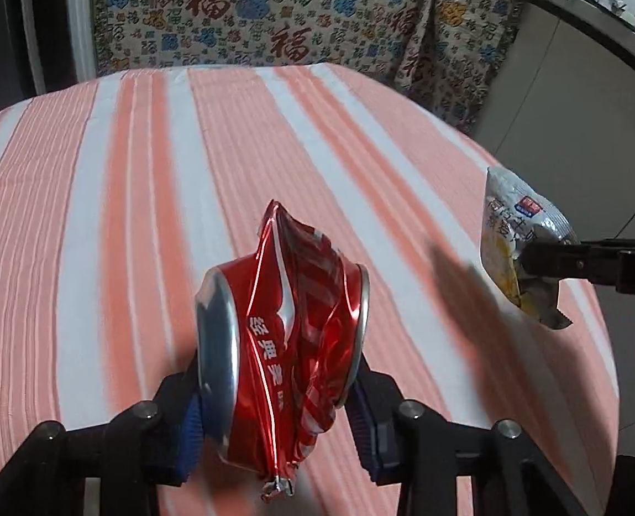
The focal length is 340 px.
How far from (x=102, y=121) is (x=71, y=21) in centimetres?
60.9

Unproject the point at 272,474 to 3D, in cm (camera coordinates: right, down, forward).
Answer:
(-1.1, 6.3, 8.2)

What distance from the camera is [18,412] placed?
101mm

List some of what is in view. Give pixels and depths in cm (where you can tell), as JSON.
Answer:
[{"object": "striped round table", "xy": [89, 259], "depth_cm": 16.5}, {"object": "crushed red soda can", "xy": [283, 342], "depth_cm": 9.1}, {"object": "snack bag", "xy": [518, 243], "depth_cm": 19.0}, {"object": "counter", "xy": [587, 38]}]

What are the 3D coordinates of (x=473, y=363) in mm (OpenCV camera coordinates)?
(99, 65, 188)

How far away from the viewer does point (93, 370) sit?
0.130m

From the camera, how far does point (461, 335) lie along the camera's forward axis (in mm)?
199

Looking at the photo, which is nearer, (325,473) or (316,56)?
(325,473)

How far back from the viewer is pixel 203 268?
183mm

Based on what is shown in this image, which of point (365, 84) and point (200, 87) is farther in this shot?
point (365, 84)

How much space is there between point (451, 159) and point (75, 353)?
36.9cm

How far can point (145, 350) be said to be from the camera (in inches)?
5.72

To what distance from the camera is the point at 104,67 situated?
656 millimetres

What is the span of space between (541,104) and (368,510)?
93.2 centimetres

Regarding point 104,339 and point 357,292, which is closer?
point 357,292

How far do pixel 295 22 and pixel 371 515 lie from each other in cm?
101.3

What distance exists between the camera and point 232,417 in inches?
3.14

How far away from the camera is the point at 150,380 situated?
13.7 cm
